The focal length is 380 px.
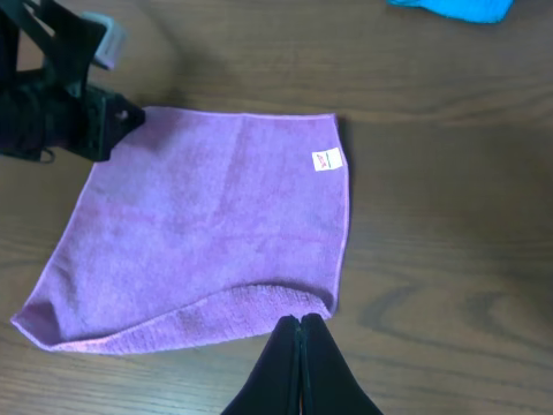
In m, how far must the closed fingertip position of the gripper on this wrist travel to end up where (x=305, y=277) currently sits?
0.274

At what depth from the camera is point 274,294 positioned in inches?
13.87

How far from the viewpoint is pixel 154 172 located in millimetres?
444

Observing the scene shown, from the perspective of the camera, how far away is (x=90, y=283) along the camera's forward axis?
40.3 cm

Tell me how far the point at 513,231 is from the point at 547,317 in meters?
0.082

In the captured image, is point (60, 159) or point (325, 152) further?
point (60, 159)

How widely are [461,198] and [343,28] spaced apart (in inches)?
10.56

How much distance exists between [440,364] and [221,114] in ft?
1.162

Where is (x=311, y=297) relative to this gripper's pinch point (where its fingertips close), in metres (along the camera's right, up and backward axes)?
(0.029, -0.050, -0.254)

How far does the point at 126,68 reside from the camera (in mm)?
515

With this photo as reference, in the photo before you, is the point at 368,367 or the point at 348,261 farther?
the point at 348,261

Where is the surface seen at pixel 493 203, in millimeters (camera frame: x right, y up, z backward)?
(217, 4, -360)

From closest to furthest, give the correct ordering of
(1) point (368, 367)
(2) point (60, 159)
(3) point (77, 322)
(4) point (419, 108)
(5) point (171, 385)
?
(1) point (368, 367)
(5) point (171, 385)
(3) point (77, 322)
(4) point (419, 108)
(2) point (60, 159)

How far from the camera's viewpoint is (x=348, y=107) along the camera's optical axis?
43.1cm

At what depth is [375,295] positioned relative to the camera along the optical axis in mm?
348

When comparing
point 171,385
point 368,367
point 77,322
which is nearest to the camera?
point 368,367

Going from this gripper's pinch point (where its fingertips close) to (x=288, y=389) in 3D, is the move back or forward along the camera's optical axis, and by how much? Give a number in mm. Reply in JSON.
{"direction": "back", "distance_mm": 33}

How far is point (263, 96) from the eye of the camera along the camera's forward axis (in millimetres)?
458

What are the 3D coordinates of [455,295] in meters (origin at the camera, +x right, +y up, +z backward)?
(0.165, -0.081, -0.335)

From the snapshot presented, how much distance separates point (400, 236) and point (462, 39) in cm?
26.6

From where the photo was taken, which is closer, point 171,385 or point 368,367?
point 368,367

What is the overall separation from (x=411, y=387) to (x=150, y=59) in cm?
49.9

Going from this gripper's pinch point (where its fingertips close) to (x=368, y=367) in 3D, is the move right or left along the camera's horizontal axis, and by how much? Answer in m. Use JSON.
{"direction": "right", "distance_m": 0.077}

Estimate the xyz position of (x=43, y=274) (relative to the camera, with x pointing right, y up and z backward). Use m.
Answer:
(-0.248, -0.072, -0.409)

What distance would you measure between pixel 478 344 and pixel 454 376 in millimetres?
35

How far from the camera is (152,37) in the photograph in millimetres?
529

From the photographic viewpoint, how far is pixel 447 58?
0.433 meters
